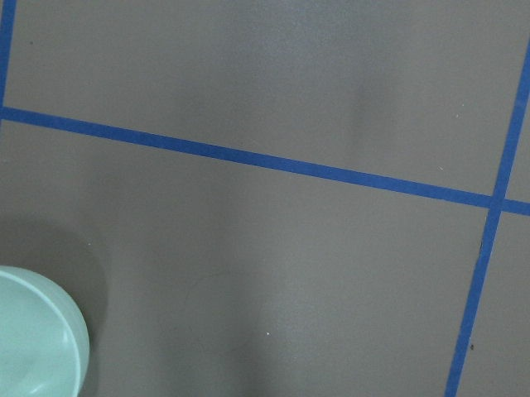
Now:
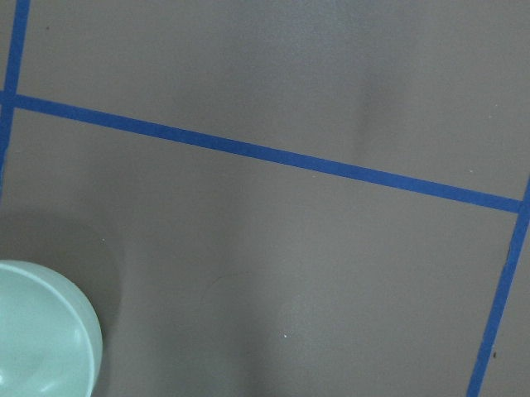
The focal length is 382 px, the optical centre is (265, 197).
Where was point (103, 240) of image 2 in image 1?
[89, 244]
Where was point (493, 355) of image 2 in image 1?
[471, 347]
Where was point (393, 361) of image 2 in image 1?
[374, 355]
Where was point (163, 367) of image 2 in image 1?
[150, 367]
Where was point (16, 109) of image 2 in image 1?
[3, 121]
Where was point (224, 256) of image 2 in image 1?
[207, 257]
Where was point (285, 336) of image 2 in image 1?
[268, 333]
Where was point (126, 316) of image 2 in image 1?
[113, 318]
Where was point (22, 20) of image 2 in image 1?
[7, 35]
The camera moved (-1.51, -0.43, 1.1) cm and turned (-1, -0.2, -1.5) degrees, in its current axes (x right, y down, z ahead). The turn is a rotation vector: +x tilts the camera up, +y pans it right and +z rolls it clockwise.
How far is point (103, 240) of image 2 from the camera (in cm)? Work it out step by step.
In image 1: (89, 244)
Lens distortion: small
Without the rotation = (89, 244) rotated by (1, 0.2, 1.5) degrees = (90, 233)
Parallax in x = 90 − 103 = -13 px
Pixels from centre = 90 − 265 = -175 px
Depth = (focal length × move right − pixels from centre × move ahead) / parallax = (382 × (-1.51) − (-175) × 1.1) / (-13) = (-576.82 − (-192.5)) / (-13) = -384.32 / (-13) = 29.6 cm
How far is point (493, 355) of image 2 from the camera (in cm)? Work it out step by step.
In image 1: (471, 347)
Lens distortion: small
Without the rotation = (471, 347) rotated by (1, 0.2, 1.5) degrees = (467, 345)
Parallax in x = 467 − 493 = -26 px
Pixels from centre = 467 − 265 = 202 px
Depth = (focal length × move right − pixels from centre × move ahead) / parallax = (382 × (-1.51) − 202 × 1.1) / (-26) = (-576.82 − 222.2) / (-26) = -799.02 / (-26) = 30.7 cm
